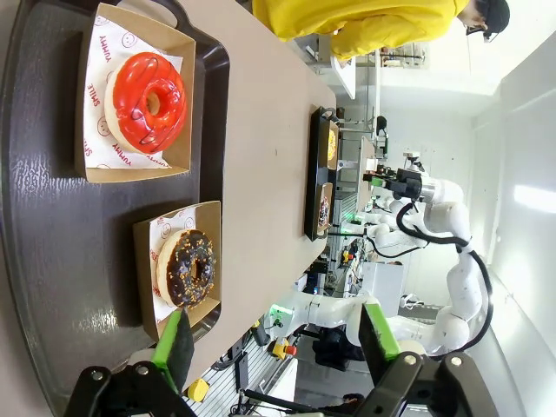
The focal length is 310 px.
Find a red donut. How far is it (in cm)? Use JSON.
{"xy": [145, 106], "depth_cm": 24.5}
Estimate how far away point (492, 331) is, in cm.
281.8
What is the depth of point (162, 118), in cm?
26.5
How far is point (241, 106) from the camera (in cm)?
47.7
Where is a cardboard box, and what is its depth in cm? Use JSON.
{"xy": [165, 38], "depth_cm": 26.8}
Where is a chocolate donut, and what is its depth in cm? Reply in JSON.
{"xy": [186, 260], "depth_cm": 33.5}
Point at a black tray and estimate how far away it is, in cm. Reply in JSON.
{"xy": [66, 225], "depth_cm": 22.0}
